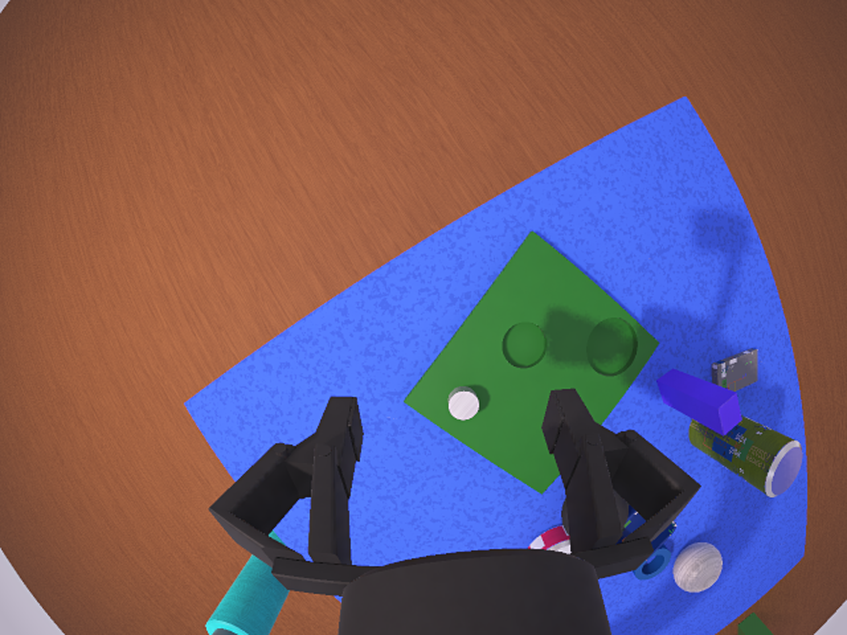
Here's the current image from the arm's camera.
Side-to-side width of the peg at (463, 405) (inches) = 1in
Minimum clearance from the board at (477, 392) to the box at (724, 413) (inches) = 1in
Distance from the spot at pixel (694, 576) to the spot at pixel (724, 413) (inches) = 10in
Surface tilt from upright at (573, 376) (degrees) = 90 degrees
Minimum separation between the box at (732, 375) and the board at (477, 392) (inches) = 3in
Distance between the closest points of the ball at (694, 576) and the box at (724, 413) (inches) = 8in
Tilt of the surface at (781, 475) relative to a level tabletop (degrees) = 1 degree
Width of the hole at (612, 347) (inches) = 2in
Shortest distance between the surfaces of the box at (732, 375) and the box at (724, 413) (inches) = 2in
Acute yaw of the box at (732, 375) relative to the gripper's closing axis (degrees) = 11 degrees
